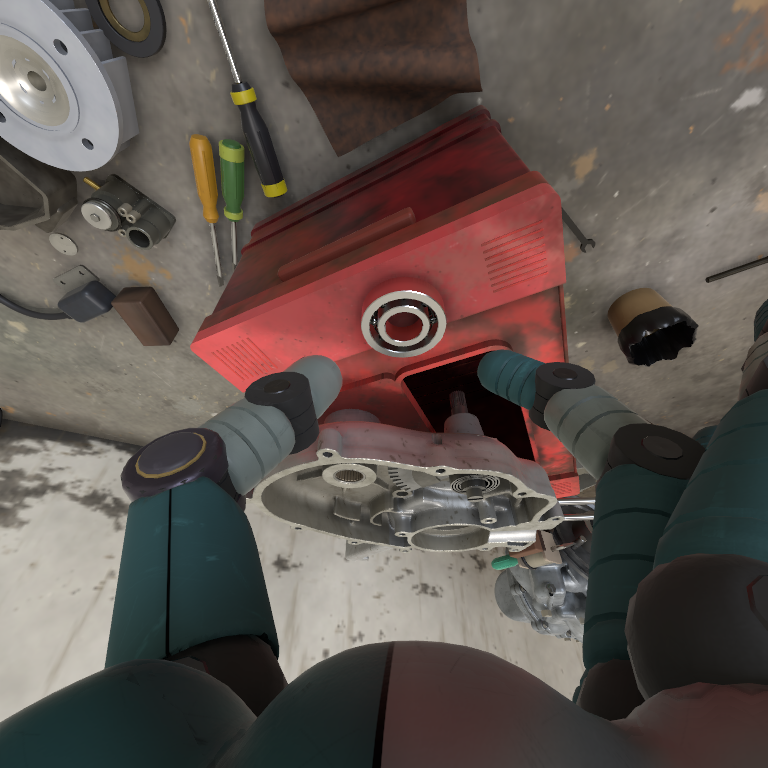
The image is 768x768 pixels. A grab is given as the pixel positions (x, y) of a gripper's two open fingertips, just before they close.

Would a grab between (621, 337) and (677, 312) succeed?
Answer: No

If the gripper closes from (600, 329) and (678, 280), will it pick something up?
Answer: No

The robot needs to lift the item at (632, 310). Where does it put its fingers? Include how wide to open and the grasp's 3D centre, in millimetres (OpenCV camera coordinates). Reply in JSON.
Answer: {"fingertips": [[614, 349], [691, 308]], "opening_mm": 90, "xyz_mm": [344, -70, 444]}

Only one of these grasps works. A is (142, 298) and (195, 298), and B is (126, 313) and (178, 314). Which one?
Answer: B

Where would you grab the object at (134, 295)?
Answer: [[106, 287], [166, 291]]

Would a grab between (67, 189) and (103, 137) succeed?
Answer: No

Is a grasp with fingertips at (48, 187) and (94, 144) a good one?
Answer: No

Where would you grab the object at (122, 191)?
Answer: [[96, 173], [167, 248]]

